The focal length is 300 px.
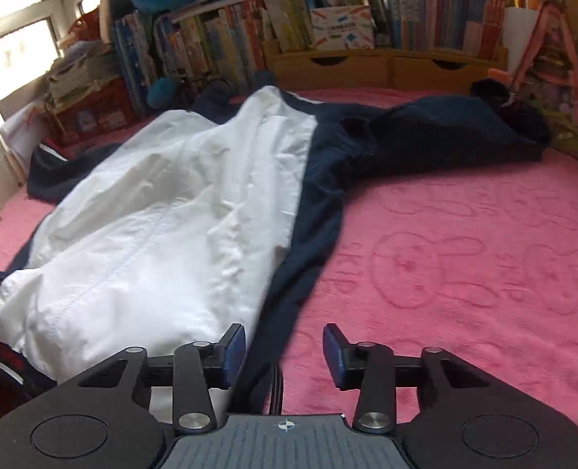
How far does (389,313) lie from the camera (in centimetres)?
20.1

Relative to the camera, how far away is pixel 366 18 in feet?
1.532

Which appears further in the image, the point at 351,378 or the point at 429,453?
the point at 351,378

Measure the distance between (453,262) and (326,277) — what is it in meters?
0.105

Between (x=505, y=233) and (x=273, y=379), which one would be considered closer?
(x=273, y=379)

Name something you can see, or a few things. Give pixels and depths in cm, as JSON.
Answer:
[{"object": "pink bed", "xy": [463, 271], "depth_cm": 21.4}]

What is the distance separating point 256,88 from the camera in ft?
2.123

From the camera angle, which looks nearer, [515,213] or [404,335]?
[404,335]

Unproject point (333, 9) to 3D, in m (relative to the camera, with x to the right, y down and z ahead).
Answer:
(0.085, -0.436, 0.472)

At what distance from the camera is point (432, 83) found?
51.0 centimetres

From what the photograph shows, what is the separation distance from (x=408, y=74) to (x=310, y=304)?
52.1 cm

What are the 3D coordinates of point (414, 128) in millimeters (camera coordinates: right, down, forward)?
(136, -118, 304)

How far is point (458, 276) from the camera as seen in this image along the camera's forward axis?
0.212 metres

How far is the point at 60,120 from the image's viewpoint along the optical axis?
2.250 ft

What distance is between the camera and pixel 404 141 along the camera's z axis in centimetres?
31.1

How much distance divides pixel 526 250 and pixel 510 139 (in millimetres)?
177

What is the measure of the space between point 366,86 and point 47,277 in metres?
0.610

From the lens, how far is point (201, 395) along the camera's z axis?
63 millimetres
